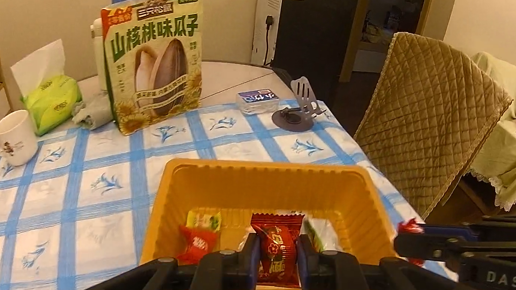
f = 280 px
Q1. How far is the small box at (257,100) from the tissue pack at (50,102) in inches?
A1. 18.1 inches

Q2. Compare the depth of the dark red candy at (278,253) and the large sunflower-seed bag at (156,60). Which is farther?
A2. the large sunflower-seed bag

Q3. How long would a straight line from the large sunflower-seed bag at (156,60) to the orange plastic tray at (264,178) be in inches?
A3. 11.6 inches

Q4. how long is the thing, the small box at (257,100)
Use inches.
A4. 3.6 inches

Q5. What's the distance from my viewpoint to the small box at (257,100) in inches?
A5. 22.6 inches

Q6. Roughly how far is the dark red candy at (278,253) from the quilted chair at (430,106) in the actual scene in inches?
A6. 31.3 inches

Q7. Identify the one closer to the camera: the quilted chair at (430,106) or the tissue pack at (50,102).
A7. the tissue pack

